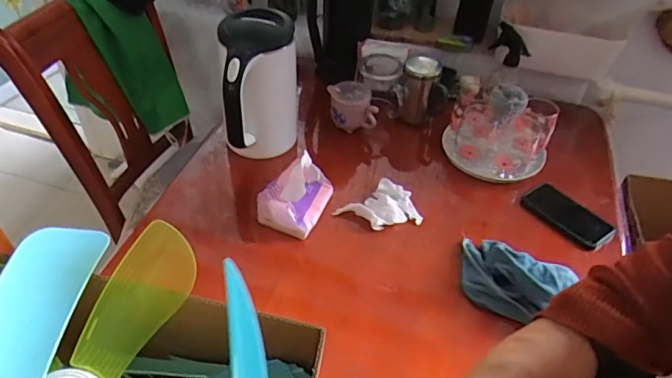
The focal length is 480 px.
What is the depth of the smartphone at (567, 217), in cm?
82.5
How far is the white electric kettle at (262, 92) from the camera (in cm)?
87.0
